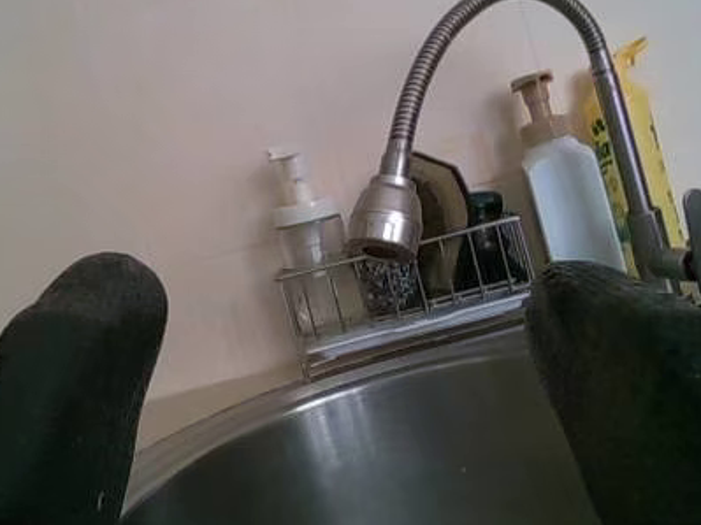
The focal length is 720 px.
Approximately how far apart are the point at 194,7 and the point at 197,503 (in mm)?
418

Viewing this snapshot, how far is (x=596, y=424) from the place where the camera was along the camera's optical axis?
8.8 centimetres

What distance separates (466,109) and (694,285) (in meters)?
0.229

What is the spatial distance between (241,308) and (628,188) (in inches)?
13.13

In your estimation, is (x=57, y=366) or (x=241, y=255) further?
(x=241, y=255)

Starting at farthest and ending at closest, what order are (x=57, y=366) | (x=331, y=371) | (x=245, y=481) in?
(x=331, y=371) → (x=245, y=481) → (x=57, y=366)

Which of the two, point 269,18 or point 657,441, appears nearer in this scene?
point 657,441

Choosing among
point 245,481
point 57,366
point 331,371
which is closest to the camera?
point 57,366

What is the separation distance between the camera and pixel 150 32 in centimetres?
62.9

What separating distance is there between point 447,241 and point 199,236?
0.730 feet

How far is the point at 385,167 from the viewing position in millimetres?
409

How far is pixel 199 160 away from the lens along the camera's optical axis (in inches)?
24.80

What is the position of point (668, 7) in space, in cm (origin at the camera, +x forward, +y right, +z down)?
(61.4, 27.0, -21.7)

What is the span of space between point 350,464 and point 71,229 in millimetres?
327

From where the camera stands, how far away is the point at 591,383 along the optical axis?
0.089m

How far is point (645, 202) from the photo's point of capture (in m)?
0.516

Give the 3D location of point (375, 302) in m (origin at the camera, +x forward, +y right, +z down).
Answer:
(0.587, 0.019, 0.032)

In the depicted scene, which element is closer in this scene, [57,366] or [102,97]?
[57,366]

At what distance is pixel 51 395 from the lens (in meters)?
0.065

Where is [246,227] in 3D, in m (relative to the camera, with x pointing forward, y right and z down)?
(0.637, -0.093, -0.032)

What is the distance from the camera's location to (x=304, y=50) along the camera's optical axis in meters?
0.625

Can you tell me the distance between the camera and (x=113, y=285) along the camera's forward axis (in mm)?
87

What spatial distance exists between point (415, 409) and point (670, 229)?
0.248 metres
